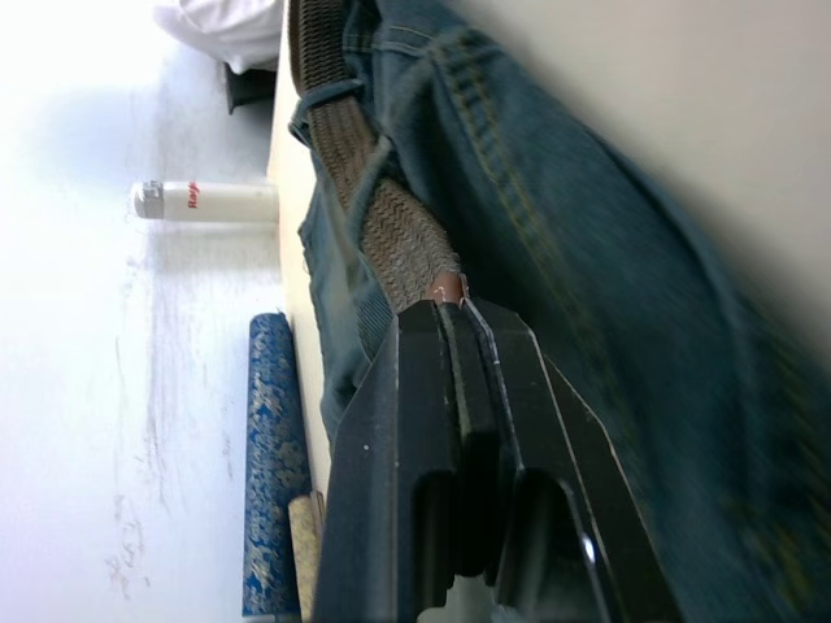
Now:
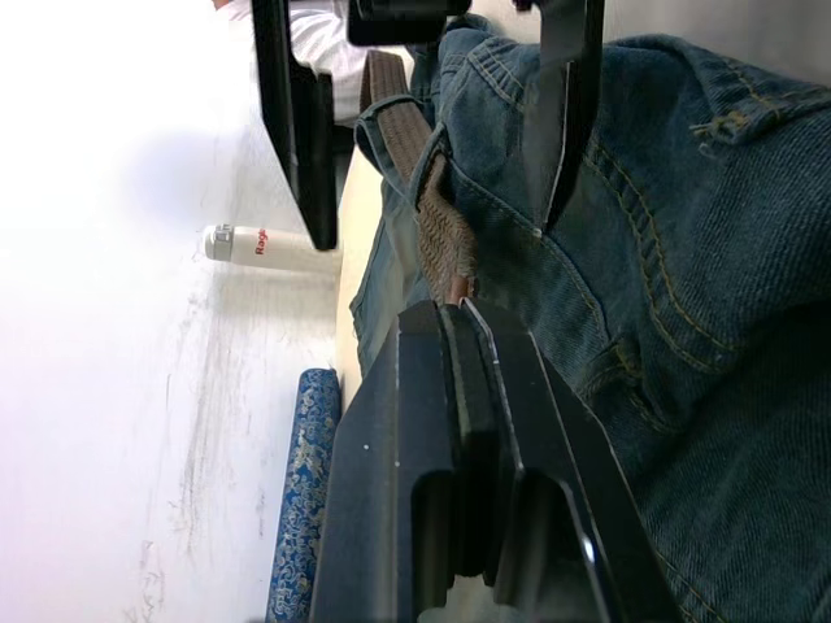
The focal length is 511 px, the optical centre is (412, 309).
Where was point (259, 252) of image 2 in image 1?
[192, 206]
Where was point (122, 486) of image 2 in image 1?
[85, 448]
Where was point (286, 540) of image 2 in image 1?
[254, 475]
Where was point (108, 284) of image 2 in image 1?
[38, 255]
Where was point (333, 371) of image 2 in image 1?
[281, 315]
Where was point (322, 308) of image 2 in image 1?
[265, 256]
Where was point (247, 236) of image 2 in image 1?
[177, 191]
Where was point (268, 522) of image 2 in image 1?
[235, 463]
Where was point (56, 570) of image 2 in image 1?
[31, 533]
